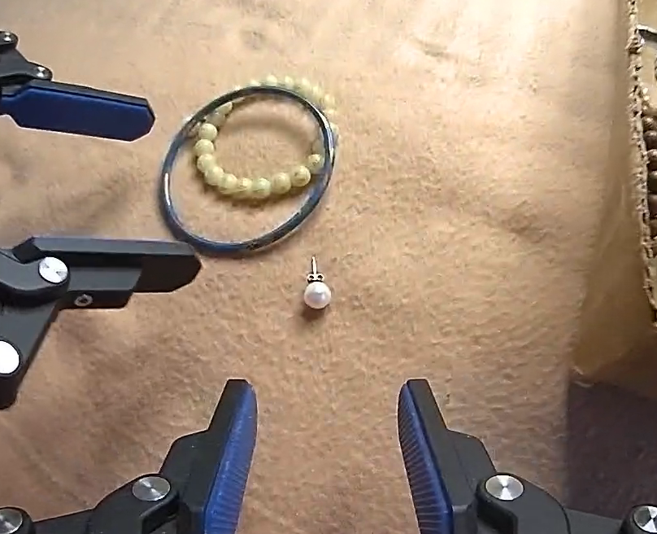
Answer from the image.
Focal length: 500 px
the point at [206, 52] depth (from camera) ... 22.3 cm
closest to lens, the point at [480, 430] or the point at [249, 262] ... the point at [480, 430]
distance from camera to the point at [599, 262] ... 13.4 cm
